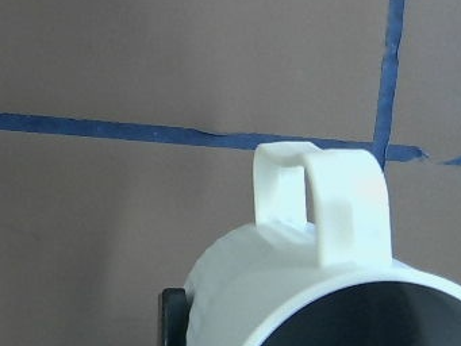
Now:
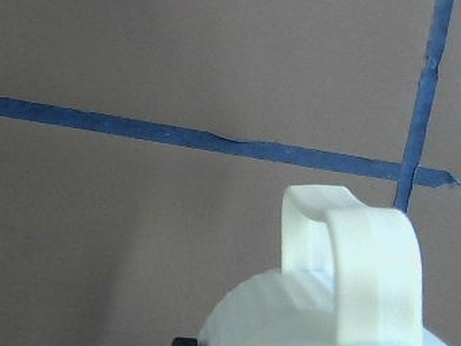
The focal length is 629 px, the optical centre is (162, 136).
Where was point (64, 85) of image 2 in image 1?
[57, 97]
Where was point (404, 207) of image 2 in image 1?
hidden
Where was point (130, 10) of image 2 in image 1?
[111, 24]
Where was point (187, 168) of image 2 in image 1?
[176, 163]
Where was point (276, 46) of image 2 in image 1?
[247, 45]
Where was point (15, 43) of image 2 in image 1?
[10, 63]
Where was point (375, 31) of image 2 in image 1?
[336, 24]
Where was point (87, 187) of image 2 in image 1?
[86, 188]
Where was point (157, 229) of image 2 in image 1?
[153, 221]
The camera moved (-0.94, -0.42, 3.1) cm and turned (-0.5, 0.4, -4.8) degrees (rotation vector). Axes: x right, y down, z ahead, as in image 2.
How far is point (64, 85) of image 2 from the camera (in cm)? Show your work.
Same point in image 1: (57, 97)
Lens distortion: small
Without the rotation = (57, 97) rotated by (0.5, -0.4, 4.8) degrees = (56, 83)
Shift in x = 56 - 64 = -8 px, too small to triangulate
Estimated depth ~ 32.7 cm
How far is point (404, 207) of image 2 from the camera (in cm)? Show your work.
Same point in image 1: hidden, so can't triangulate
Estimated depth ~ 34.9 cm
